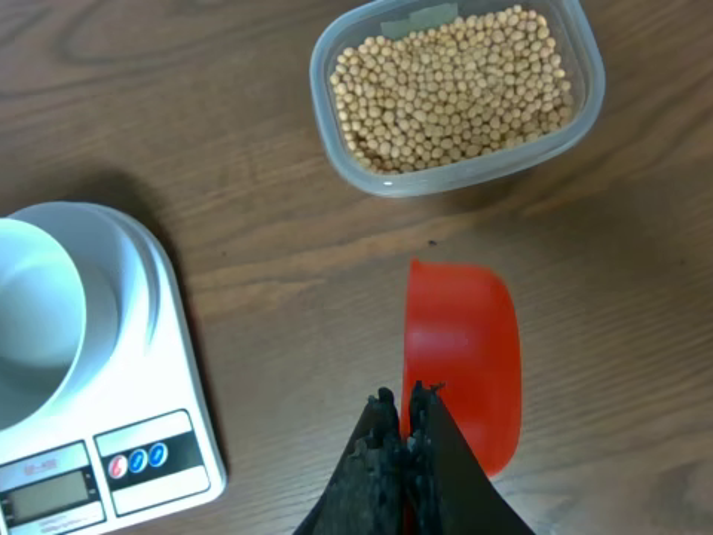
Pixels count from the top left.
> Distance of the surface at (49, 225) from camera < 20 cm? True or false?
False.
> Distance of the surface at (539, 205) from camera < 70 cm? True or false?
True.
> Distance of the surface at (431, 36) from camera < 50 cm? True or false?
True.
